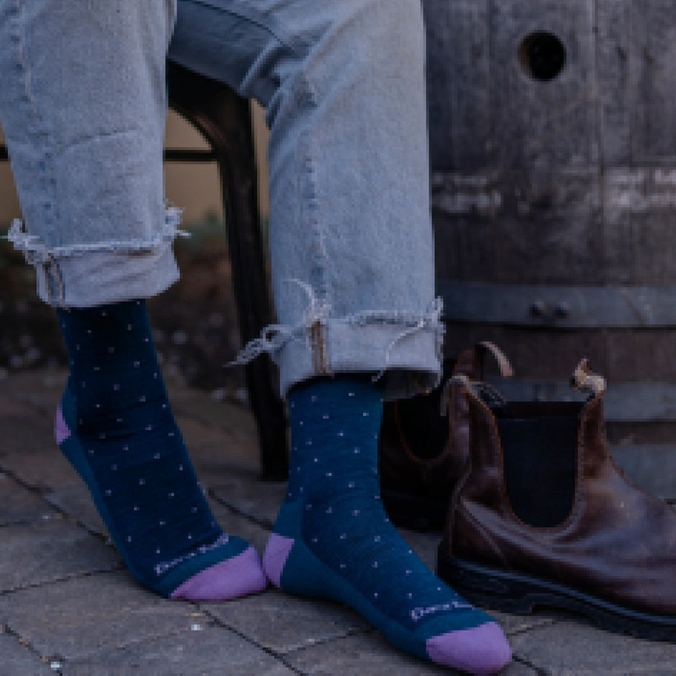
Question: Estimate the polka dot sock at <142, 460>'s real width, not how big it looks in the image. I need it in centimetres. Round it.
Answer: 10 cm

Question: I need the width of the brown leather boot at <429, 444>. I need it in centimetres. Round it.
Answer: 10 cm

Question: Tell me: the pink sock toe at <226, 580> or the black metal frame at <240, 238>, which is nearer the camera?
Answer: The pink sock toe

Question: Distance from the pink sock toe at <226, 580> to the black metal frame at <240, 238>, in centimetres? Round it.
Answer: 49 cm

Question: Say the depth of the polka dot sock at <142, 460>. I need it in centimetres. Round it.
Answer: 150 cm

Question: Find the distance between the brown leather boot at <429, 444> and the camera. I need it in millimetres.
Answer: 1654 mm

